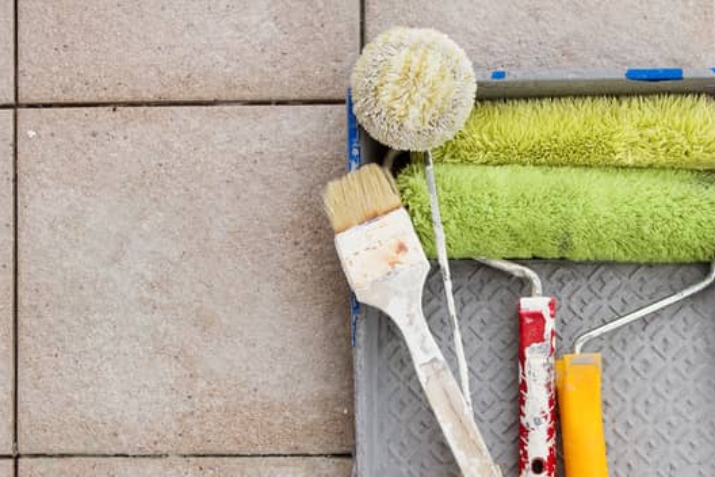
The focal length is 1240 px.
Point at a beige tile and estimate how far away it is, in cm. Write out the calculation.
Position in the image: (182, 282)
Opposite edges: (146, 109), (214, 450)
Span in the image = √((214 − 146)² + (450 − 109)²) = 348 px
Physical span ≈ 23.3 cm
Depth = focal length × physical span ÷ span in the image = 1240 × 23.3 ÷ 348 = 83.0 cm
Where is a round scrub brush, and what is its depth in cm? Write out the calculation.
Position in the image: (412, 88)
Opposite edges: (381, 34), (444, 142)
Span in the image = √((444 − 381)² + (142 − 34)²) = 125 px
Physical span ≈ 7.2 cm
Depth = focal length × physical span ÷ span in the image = 1240 × 7.2 ÷ 125 = 71.4 cm
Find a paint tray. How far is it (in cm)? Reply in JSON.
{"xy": [641, 358], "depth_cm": 79.3}
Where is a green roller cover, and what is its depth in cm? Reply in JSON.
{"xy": [573, 213], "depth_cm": 75.2}
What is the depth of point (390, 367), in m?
0.800
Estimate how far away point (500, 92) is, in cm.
76.7
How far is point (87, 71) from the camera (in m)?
0.838
